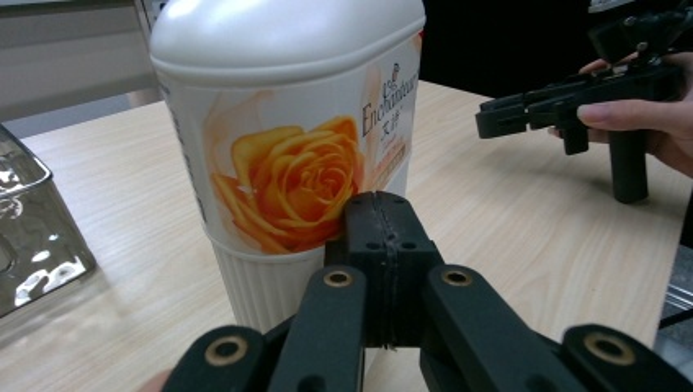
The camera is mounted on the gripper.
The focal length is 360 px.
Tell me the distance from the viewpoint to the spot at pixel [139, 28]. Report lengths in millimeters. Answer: I'd say 1403 millimeters.
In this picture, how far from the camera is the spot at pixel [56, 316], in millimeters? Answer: Roughly 230 millimeters.
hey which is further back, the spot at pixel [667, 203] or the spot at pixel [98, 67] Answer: I'd go with the spot at pixel [98, 67].
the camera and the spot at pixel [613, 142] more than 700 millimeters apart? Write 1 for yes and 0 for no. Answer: 0
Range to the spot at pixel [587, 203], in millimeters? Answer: About 313 millimeters.
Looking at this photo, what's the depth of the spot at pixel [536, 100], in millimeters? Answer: 318 millimeters, roughly.
